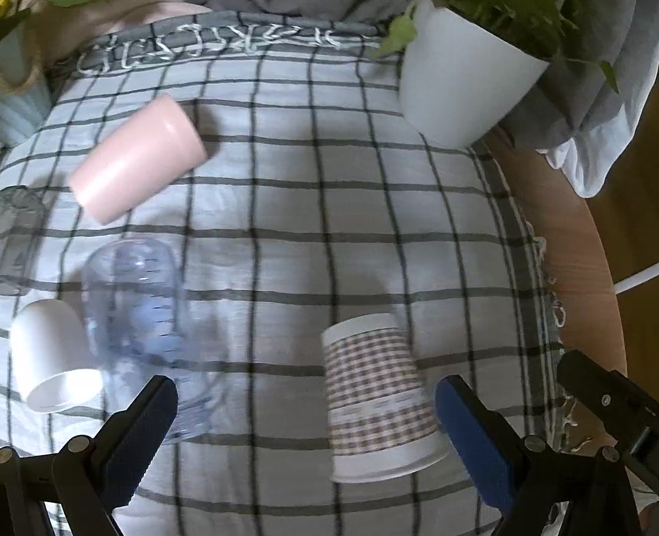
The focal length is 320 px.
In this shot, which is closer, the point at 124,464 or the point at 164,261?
the point at 124,464

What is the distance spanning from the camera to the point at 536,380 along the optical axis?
9.35 inches

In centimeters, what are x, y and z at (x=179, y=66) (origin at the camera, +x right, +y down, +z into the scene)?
(-18.7, -26.8, 31.6)

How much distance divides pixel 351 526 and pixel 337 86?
0.438 meters

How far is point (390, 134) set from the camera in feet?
1.031

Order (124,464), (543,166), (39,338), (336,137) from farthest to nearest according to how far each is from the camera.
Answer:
(543,166), (336,137), (39,338), (124,464)

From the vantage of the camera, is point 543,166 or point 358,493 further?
point 543,166

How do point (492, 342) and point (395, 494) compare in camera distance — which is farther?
point (492, 342)

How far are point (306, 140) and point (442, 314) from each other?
204 millimetres

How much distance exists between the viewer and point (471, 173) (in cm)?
31.3

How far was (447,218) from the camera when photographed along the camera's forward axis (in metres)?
0.283

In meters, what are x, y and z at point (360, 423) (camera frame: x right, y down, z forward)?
(0.018, 0.083, 0.154)

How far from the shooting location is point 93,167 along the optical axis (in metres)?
0.183

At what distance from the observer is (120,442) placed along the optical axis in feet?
0.197

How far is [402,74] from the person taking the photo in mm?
302

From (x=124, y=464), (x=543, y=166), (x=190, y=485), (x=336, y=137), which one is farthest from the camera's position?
(x=543, y=166)

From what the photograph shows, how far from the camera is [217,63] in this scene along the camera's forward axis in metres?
0.323

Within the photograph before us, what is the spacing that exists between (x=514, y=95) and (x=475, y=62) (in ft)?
0.205

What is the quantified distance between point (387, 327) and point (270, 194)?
152 mm

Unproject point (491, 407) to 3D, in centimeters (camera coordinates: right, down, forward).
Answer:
(14.1, 11.5, 22.3)

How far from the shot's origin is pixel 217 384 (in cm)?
19.9

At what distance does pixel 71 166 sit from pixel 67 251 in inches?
4.35

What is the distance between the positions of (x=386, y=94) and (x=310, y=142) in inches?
5.48
